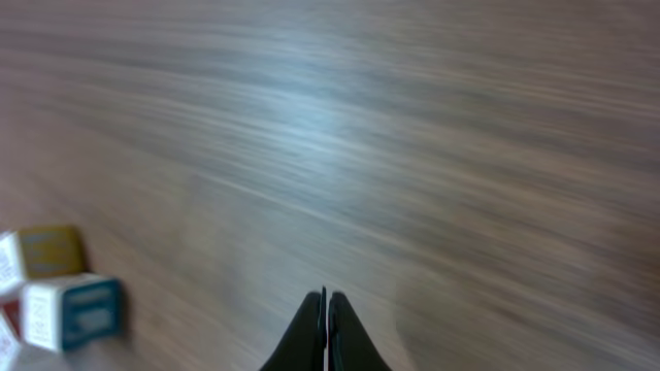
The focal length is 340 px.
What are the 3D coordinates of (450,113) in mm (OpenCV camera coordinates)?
(43, -25, 116)

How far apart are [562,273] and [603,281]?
10 mm

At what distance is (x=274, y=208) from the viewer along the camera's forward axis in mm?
145

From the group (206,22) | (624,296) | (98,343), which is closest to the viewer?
(624,296)

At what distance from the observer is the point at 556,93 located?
0.103 m

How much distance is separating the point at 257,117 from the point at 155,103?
68mm

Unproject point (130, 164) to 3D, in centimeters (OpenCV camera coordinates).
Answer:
(-10.9, -1.1, 18.5)

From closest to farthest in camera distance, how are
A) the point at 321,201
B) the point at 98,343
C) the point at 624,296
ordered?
the point at 624,296
the point at 321,201
the point at 98,343

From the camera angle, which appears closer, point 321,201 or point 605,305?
point 605,305

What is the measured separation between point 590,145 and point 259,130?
0.120 meters

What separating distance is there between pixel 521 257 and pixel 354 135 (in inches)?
2.79

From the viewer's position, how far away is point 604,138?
98 millimetres

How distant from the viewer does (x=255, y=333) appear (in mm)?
148

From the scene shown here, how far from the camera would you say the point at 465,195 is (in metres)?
0.113

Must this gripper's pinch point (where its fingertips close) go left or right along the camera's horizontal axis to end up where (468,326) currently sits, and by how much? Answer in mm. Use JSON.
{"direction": "right", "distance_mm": 48}

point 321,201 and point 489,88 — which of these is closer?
point 489,88

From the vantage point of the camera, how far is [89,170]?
7.87 inches

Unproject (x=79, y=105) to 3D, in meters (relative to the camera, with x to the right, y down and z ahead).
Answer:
(-0.153, -0.049, 0.205)

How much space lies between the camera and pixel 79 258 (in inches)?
7.77

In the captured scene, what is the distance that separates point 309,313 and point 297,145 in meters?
0.079

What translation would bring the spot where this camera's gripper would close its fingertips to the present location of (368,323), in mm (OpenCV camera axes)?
(16, 18, 32)

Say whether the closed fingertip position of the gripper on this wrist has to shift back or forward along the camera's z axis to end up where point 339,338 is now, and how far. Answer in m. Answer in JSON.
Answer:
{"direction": "back", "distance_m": 0.029}

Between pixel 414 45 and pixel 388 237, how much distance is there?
7.1cm

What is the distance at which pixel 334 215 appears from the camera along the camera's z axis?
13.3 cm

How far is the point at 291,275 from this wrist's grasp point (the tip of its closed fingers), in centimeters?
4.8

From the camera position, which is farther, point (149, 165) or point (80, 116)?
point (80, 116)

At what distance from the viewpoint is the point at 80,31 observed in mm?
206
